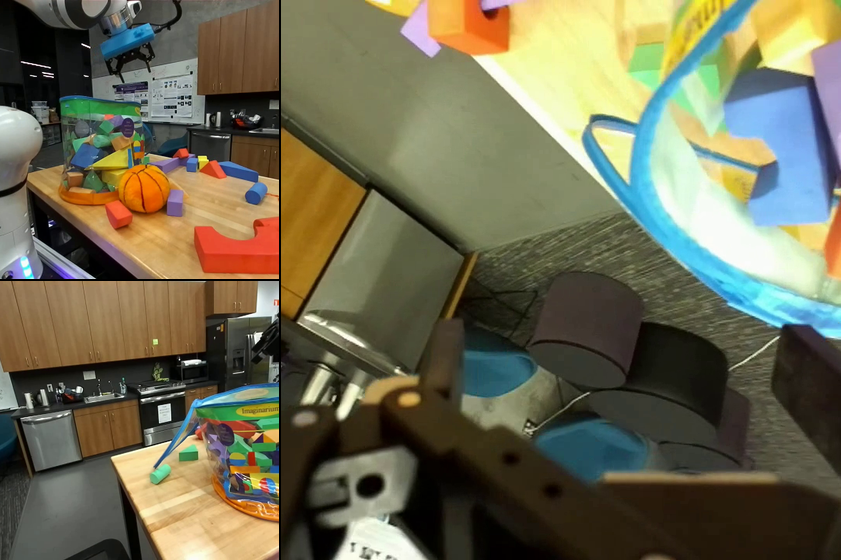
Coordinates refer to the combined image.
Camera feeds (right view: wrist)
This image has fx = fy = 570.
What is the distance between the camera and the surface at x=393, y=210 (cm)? 252.9 cm
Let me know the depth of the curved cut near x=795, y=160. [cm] 28.4 cm
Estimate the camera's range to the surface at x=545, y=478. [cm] 8.6 cm
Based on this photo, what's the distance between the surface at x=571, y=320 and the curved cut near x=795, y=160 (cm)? 208.7 cm
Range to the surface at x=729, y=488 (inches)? 3.8 in
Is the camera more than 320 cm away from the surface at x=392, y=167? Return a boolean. False
